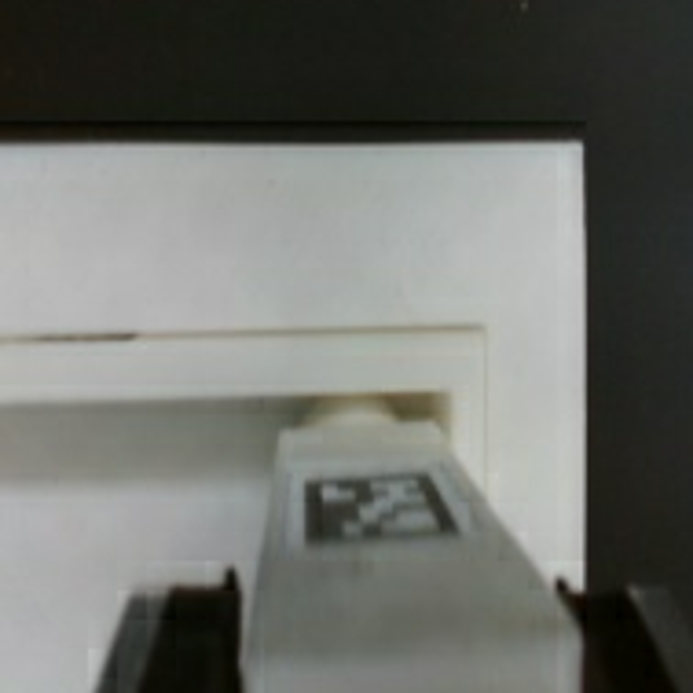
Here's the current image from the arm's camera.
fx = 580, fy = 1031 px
Q1. Please tell me the depth of point <122, 185> as seen from the camera.
A1. Depth: 10.8 centimetres.

Q2. quick q: point <639, 500> farther from cam than point <482, 163>? (Y/N)
A2. Y

Q3. Work out how far point <364, 405> is from the camera's viewpoint.
A3. 11.6 centimetres.

